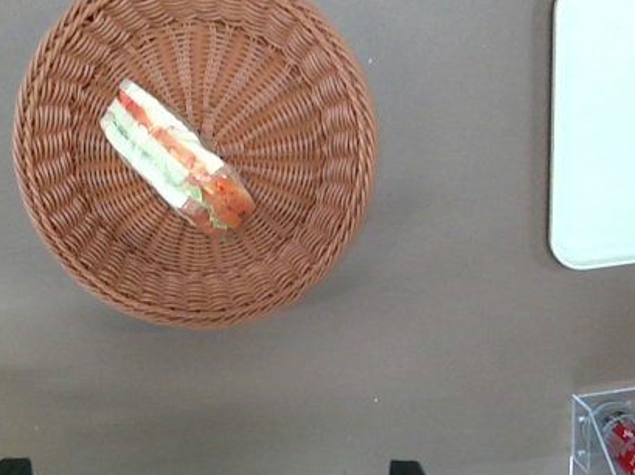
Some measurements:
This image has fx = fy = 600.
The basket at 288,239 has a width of 29 cm.
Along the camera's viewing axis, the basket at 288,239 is 55 cm out.
